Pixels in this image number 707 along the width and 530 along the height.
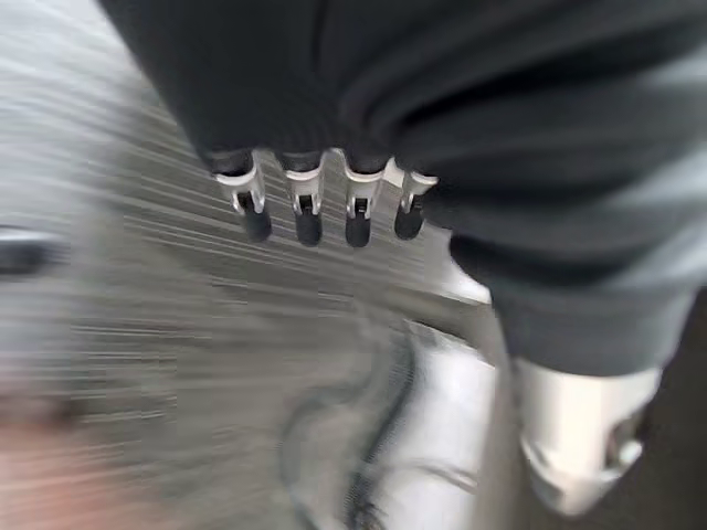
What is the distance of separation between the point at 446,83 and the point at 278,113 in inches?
1.58

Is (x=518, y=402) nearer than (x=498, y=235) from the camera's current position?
No

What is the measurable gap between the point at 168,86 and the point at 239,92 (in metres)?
0.02

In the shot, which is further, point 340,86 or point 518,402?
point 518,402

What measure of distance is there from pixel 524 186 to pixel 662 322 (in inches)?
1.51

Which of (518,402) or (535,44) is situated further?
(518,402)

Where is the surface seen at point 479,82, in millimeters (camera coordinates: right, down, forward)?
(20, -32, 55)

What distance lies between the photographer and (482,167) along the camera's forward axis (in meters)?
0.07

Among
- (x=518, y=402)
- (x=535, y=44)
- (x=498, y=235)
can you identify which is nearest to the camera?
(x=535, y=44)

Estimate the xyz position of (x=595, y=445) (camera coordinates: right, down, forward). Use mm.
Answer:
(72, 49, 104)

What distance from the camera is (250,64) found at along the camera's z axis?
0.07 m

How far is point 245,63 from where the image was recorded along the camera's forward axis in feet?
0.22

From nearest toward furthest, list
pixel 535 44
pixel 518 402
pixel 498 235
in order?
pixel 535 44, pixel 498 235, pixel 518 402

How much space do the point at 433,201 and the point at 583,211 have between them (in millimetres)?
37

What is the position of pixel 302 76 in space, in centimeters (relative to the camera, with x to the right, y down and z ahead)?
(-1.0, -4.0, 6.7)

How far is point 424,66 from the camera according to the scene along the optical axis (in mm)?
55

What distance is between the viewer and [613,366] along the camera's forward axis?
0.08m

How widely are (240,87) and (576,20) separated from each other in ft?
0.20

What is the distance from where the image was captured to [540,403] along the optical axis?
9.8 cm

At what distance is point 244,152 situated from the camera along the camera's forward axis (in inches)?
4.43

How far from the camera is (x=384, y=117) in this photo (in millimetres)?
71

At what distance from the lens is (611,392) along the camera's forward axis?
8.1 cm

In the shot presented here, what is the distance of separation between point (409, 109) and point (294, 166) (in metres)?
0.08
